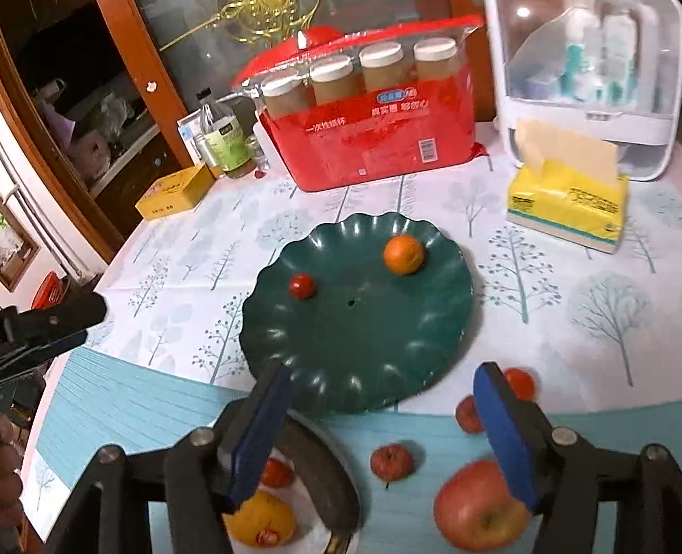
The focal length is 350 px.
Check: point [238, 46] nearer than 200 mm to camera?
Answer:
no
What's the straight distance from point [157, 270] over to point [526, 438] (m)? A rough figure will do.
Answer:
approx. 0.61 m
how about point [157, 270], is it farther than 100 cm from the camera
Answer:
no
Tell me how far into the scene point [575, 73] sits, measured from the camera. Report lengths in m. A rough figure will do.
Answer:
approx. 0.29 m
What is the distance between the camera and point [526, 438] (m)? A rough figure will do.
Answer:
approx. 0.07 m
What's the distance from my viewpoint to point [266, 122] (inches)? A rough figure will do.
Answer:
approx. 17 in
